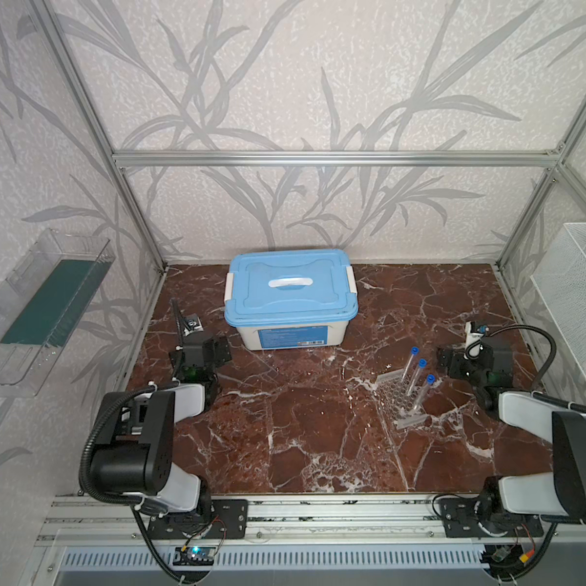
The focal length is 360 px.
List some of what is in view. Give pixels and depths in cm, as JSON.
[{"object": "clear acrylic test tube rack", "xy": [408, 410], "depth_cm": 90.0}]
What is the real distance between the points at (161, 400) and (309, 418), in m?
0.479
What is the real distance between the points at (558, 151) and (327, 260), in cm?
67.3
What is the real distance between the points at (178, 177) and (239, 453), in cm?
76.4
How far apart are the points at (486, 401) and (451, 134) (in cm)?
67.5
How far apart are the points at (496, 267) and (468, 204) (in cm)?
29.0
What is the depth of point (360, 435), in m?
0.867
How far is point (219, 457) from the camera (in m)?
0.834
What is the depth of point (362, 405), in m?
0.917
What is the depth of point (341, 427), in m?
0.879
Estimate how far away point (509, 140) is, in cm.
95.7
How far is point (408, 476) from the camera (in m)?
0.811
